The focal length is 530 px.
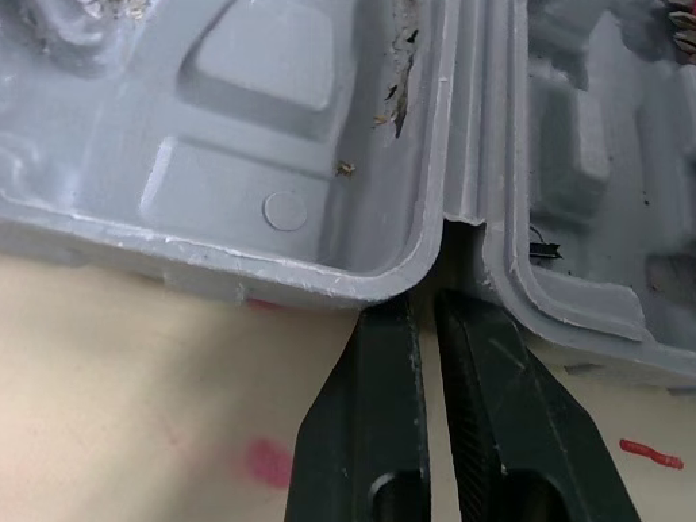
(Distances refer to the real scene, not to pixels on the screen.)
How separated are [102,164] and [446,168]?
0.060 m

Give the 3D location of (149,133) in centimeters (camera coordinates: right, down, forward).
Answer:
(-3.6, -2.3, 9.8)

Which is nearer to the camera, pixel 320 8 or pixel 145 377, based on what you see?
pixel 145 377

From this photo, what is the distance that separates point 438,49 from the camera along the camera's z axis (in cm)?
9.5

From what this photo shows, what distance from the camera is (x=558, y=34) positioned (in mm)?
130

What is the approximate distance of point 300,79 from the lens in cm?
10.4

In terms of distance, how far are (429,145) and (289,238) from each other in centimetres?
3.0

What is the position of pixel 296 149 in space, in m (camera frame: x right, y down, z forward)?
(-0.010, -0.022, 0.105)

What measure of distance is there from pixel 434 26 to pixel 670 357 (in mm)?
73

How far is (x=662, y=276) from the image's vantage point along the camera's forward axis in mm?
117

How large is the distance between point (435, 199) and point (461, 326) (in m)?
0.020

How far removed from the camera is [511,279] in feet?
0.267

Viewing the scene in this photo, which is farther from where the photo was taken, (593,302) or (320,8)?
(320,8)

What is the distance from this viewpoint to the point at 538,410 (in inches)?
2.51

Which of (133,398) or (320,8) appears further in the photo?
(320,8)

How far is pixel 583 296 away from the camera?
0.281 ft

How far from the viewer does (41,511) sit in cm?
8.0

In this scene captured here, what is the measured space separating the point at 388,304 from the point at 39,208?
0.166ft

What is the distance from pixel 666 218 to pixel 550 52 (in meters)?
0.050

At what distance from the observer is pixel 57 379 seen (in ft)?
0.280

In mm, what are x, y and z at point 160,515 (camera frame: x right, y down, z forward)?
(-29, 39, 83)
